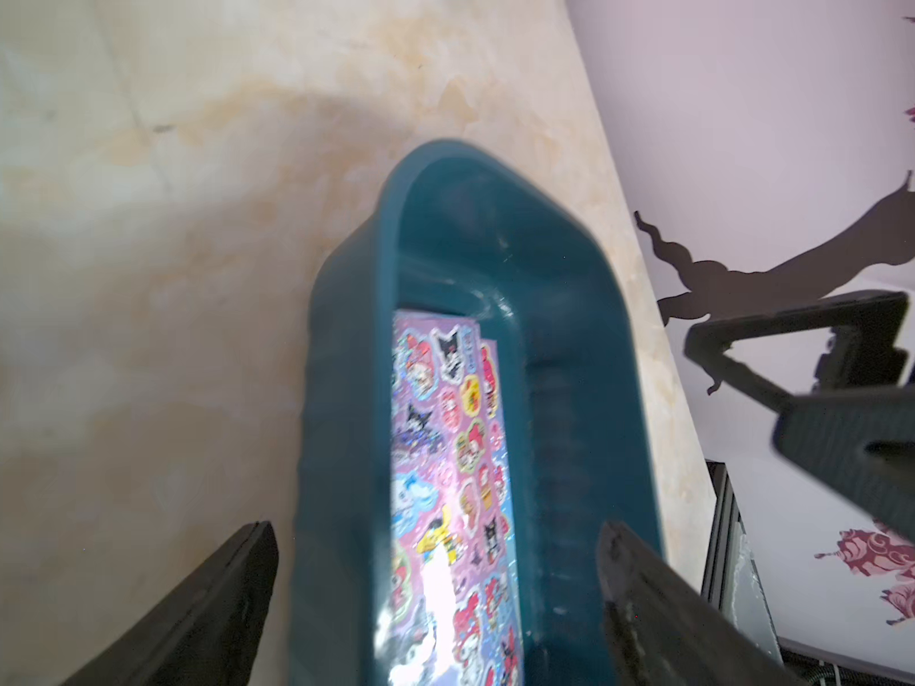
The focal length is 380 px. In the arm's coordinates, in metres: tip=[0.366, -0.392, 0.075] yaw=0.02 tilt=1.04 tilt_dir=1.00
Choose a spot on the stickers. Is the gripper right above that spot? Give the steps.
Stickers: pixel (436, 443)
Where the gripper would land: (319, 524)
Gap right in the image ≈ 0.047 m
Gap up in the image ≈ 0.026 m
Image right, in the arm's axes = (cos(yaw), sin(yaw)) = (cos(0.02), sin(0.02)) = (1.000, 0.020)
Image up, in the arm's axes = (-sin(yaw), cos(yaw)) = (-0.020, 1.000)
Move = gap right * image right + gap up * image up = 0.047 * (1.000, 0.020) + 0.026 * (-0.020, 1.000) = (0.046, 0.027) m
Goal = tip + move = (0.366, -0.392) + (0.046, 0.027) = (0.412, -0.365) m
Distance to move = sqrt(0.046^2 + 0.027^2) = 0.053 m
Lined up (within 0.02 m)? 0.053 >= 0.02, so no
